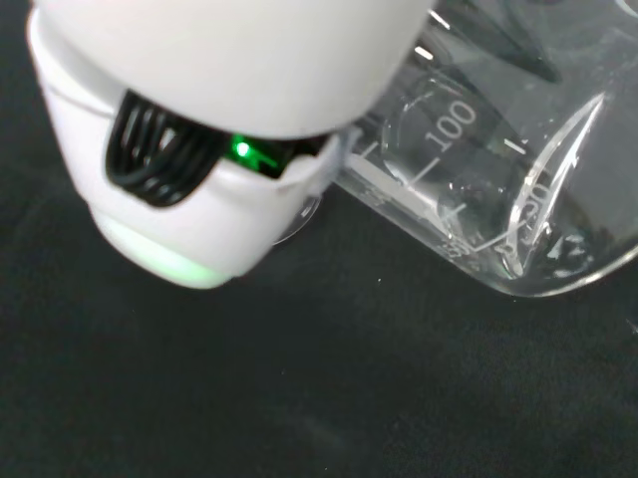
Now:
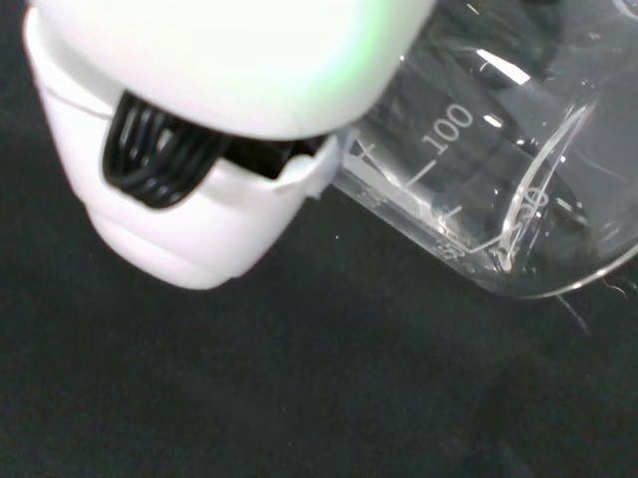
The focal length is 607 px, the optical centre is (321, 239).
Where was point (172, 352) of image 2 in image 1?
[213, 406]
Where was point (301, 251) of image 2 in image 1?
[345, 297]
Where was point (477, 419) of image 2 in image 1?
out of view
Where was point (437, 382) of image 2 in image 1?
[502, 438]
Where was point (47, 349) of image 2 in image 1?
[94, 405]
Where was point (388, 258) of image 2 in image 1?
[438, 300]
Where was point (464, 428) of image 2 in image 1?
out of view
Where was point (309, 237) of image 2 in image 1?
[353, 282]
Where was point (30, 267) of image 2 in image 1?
[83, 325]
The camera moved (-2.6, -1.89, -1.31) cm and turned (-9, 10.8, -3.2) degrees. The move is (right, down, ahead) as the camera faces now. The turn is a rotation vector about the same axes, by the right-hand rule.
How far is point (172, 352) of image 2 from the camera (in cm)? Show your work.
Same point in image 1: (213, 406)
Lens distortion: small
With the camera's turn undone = (213, 406) rotated by (9, -10.8, 3.2) degrees = (88, 303)
Disparity in x = 88 − 172 = -84 px
Pixels from centre = 88 − 321 = -233 px
Depth = (focal length × move right − pixels from centre × move ahead) / disparity = (607 × (-2.6) − (-233) × (-1.31)) / (-84) = (-1578.2 − 305.23) / (-84) = -1883.43 / (-84) = 22.4 cm
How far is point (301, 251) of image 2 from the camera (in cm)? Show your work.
Same point in image 1: (345, 297)
Lens distortion: small
With the camera's turn undone = (345, 297) rotated by (9, -10.8, 3.2) degrees = (229, 199)
Disparity in x = 229 − 301 = -72 px
Pixels from centre = 229 − 321 = -92 px
Depth = (focal length × move right − pixels from centre × move ahead) / disparity = (607 × (-2.6) − (-92) × (-1.31)) / (-72) = (-1578.2 − 120.52) / (-72) = -1698.72 / (-72) = 23.6 cm
